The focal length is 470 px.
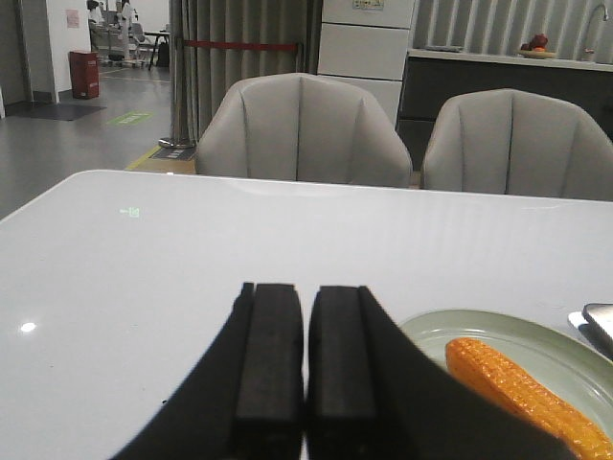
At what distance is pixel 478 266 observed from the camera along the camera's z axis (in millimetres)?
597

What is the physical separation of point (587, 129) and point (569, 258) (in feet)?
2.020

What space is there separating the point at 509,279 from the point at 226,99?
2.498 ft

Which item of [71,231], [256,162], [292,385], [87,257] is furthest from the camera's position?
[256,162]

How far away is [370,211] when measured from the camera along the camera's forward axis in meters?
0.760

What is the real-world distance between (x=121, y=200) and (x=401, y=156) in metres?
0.611

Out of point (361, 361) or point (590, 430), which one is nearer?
point (361, 361)

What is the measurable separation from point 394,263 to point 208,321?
25.3 centimetres

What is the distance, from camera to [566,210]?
83.4 cm

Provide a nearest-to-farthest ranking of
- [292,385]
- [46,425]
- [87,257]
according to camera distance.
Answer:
[292,385], [46,425], [87,257]

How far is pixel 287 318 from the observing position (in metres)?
0.098

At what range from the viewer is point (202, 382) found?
7.6cm

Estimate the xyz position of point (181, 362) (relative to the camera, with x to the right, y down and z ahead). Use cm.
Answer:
(-10.5, 12.8, 39.3)

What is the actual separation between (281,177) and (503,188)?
1.831ft

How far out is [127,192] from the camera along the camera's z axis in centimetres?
76.4

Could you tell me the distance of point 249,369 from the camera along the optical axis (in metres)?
0.081

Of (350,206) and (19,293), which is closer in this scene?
(19,293)

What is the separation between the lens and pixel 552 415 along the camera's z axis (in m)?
0.303

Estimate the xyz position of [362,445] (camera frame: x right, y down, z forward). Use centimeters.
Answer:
(0.9, 3.8, 7.7)

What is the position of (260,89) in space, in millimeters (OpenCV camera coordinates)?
(-111, -280, 1107)

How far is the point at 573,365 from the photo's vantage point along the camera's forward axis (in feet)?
1.317

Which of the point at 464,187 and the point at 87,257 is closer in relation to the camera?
the point at 87,257

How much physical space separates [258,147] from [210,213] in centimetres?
43.3
